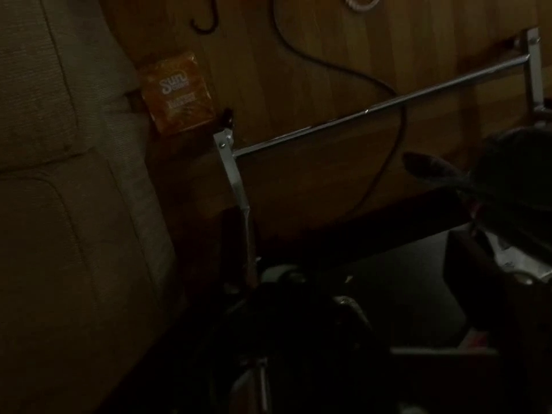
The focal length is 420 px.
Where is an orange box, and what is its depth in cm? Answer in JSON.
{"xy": [177, 94], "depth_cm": 93.5}
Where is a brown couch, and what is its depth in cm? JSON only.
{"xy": [20, 201], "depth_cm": 50.7}
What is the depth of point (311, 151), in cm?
103.9
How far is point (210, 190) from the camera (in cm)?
102.6
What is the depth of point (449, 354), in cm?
9.6
